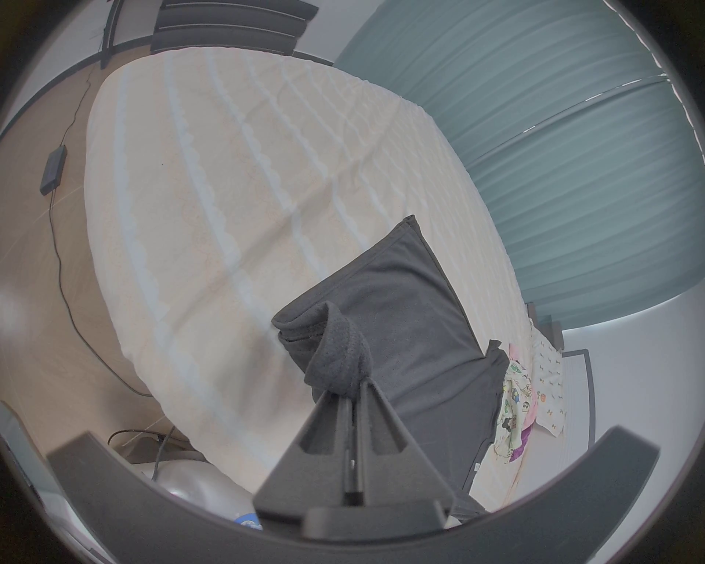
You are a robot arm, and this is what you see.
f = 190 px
Question: Which sits in front relative to the camera, the spot at pixel 326,223 or the spot at pixel 505,317?
Answer: Of the spot at pixel 326,223 and the spot at pixel 505,317, the one in front from the camera's view is the spot at pixel 326,223.

Question: Check whether the distance from the camera to the spot at pixel 465,257 exceeds 20 centimetres. Return a boolean.
Answer: True

Question: what's the gap in depth from the spot at pixel 391,189 to the spot at pixel 503,357
A rough figure will do.
Answer: The offset in depth of the spot at pixel 503,357 relative to the spot at pixel 391,189 is 13 centimetres.

Question: Work out how far the spot at pixel 475,224 is from the camera's viewpoint. A rough figure will do.
Answer: The spot at pixel 475,224 has a depth from the camera of 64 centimetres.

Question: distance from camera to the spot at pixel 413,286? A rough figure will do.
Answer: The distance from the camera to the spot at pixel 413,286 is 28 centimetres.

Question: Compute the norm of the vector from the spot at pixel 391,189 to the spot at pixel 326,223. A rough figure will do.
Answer: The real-world distance between the spot at pixel 391,189 and the spot at pixel 326,223 is approximately 18 centimetres.

